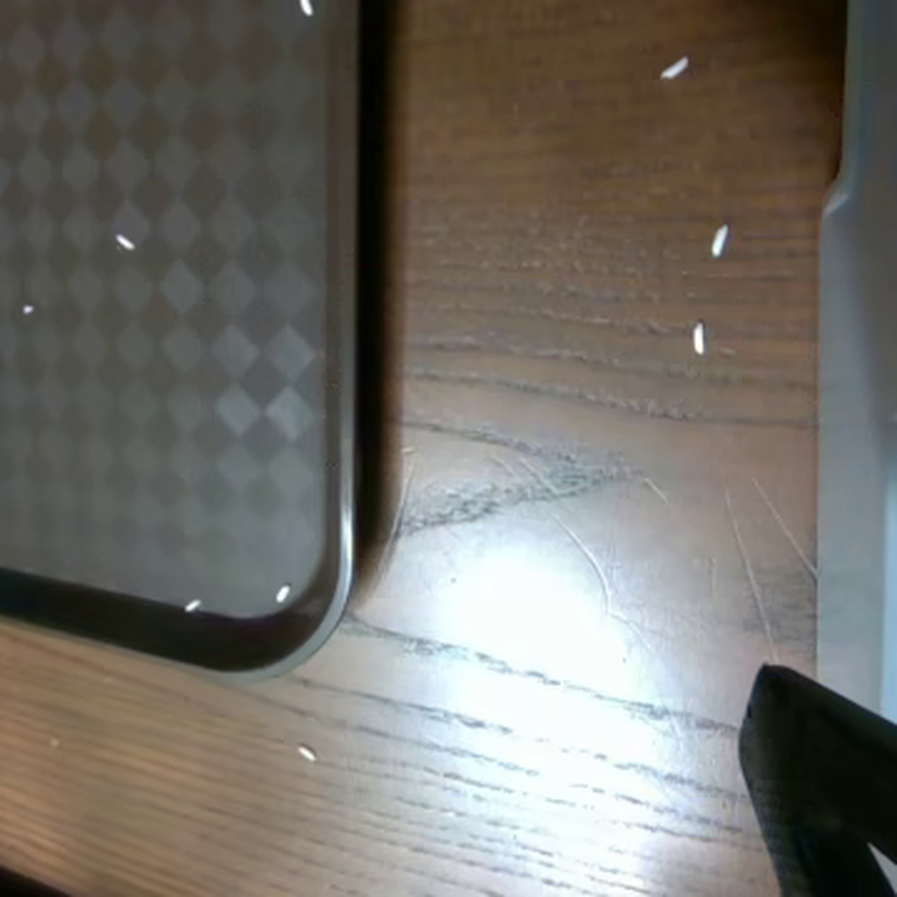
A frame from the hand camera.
What three-part shift, in the hand's frame, reaches the dark brown tray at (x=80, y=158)? A rough figure will do. Spell it out.
=> left by eight centimetres, up by five centimetres, forward by eighteen centimetres
